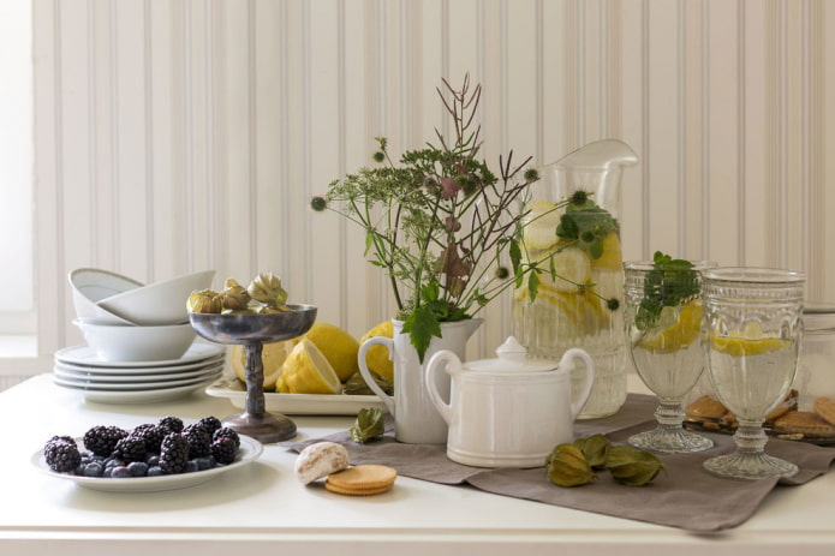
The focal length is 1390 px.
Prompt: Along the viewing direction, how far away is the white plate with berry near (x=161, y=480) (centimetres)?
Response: 112.6

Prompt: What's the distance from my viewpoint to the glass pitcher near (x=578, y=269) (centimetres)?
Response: 135.9

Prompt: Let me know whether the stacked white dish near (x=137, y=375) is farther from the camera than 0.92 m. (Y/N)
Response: Y.

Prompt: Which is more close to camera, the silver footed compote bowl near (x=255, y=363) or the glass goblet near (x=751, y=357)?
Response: glass goblet

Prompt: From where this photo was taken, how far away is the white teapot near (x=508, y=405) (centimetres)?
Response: 118.3

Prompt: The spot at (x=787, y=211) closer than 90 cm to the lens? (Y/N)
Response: N.

